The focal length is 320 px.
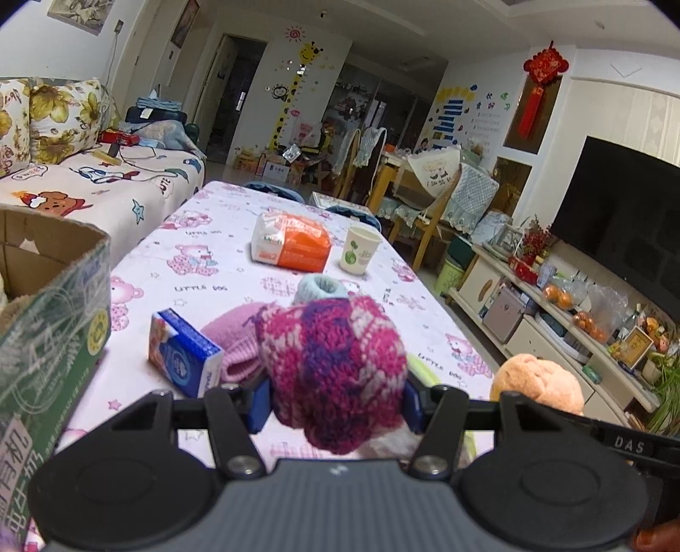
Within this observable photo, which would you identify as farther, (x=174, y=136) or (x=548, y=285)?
(x=174, y=136)

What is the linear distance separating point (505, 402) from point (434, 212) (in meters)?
1.968

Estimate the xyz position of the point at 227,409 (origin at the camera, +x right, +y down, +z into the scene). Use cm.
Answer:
(-3.2, 3.2, 8.4)

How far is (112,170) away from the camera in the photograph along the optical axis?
92.0 cm

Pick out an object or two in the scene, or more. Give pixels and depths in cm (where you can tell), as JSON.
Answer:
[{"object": "desk", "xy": [238, 272], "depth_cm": 43.2}, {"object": "cardboard box", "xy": [51, 340]}]

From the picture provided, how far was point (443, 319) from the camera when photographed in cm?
54.7

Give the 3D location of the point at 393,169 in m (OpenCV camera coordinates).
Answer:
(0.371, -0.866, 1.979)

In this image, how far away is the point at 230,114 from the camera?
146.96 inches

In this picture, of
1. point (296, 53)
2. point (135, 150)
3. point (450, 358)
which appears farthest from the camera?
point (296, 53)

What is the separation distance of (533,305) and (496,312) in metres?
0.212

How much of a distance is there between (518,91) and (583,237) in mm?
1281

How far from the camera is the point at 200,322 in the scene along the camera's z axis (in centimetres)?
30.8

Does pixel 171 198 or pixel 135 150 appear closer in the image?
pixel 171 198

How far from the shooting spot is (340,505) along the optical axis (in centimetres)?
4.9

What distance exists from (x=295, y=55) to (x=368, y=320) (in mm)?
4071

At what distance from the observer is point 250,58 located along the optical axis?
3.298 meters

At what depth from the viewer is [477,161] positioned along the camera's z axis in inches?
79.29

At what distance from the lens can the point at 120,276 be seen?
1.038 feet
